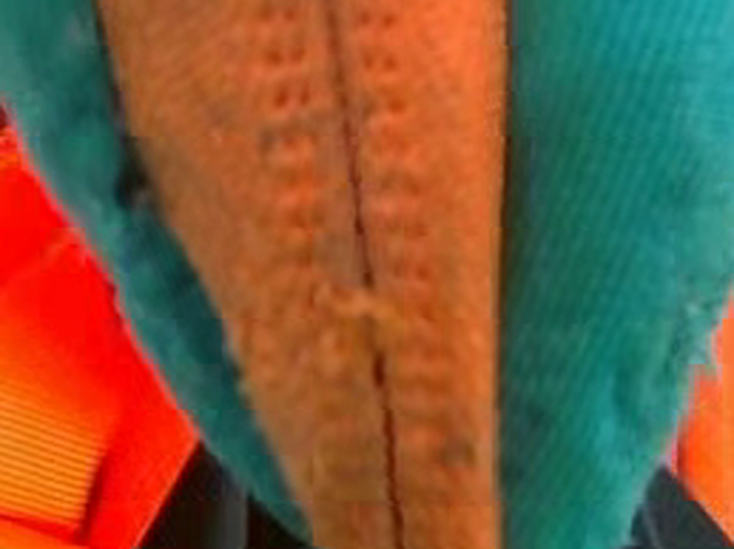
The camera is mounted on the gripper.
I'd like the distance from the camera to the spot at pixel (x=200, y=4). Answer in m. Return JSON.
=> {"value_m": 0.057}
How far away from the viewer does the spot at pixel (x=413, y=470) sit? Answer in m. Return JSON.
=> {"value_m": 0.058}
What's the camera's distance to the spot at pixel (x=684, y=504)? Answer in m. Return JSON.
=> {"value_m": 0.071}
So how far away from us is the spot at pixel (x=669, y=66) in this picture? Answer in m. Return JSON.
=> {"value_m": 0.059}
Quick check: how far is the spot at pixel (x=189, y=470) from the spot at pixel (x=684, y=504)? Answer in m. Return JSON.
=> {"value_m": 0.031}
